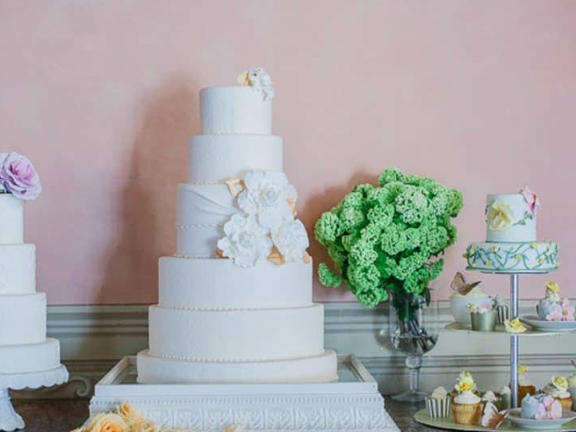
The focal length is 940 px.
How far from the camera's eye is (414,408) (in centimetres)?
307

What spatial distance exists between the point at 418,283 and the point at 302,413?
2.29 ft

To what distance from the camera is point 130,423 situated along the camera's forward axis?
98.6 inches

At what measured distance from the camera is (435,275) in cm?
312

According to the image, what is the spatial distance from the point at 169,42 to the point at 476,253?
1.31 metres

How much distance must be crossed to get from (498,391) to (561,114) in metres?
1.00

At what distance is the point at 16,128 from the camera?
3.26m

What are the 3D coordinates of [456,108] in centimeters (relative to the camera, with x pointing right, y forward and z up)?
(59, 336, 38)

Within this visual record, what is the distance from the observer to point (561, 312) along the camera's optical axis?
9.11 feet

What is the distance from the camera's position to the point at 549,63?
133 inches

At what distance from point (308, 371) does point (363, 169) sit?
877 mm

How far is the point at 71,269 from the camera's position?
3.27m

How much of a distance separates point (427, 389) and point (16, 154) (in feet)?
5.34

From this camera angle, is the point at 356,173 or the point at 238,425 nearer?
the point at 238,425

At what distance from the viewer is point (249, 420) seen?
2575 millimetres

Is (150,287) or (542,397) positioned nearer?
(542,397)

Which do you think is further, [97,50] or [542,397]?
[97,50]

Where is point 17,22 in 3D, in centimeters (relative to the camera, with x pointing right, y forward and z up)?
(-95, 327, 68)

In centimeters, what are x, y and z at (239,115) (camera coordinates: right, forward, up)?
(-15, 285, 30)

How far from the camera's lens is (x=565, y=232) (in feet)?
11.1

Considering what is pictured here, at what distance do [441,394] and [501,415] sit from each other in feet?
0.64
